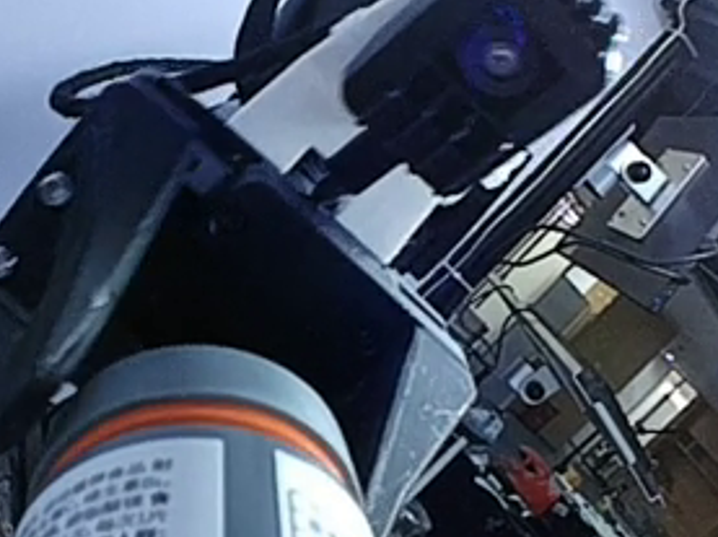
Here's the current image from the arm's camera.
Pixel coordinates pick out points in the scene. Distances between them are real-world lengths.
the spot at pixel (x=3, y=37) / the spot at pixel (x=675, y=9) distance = 637 millimeters
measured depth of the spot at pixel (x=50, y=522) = 99 millimeters
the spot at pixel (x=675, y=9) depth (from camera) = 854 millimeters
